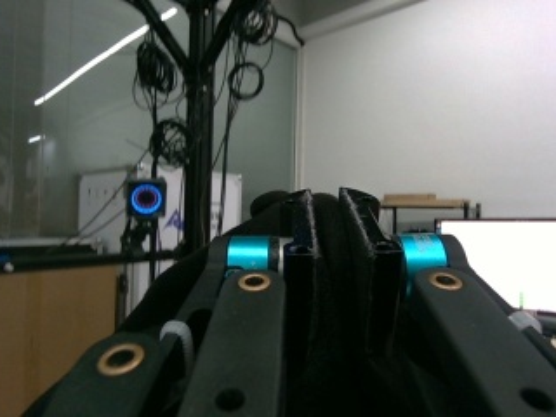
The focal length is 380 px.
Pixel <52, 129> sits 2.50 m from the camera.
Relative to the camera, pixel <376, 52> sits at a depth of 3.23 m.
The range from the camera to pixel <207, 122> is 1.43 m.
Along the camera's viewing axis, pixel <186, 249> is 1.39 m out.
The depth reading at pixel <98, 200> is 2.48 m.
